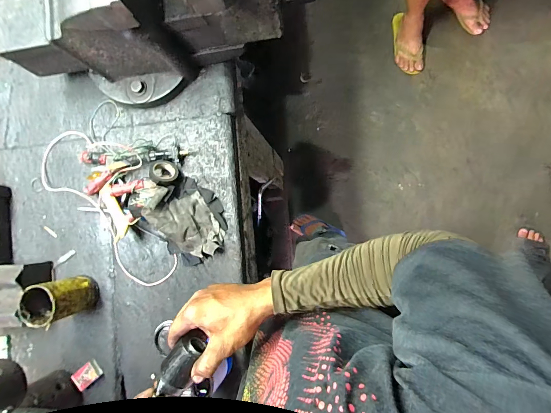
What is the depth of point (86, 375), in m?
0.633
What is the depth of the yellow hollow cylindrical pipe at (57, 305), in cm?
61.0
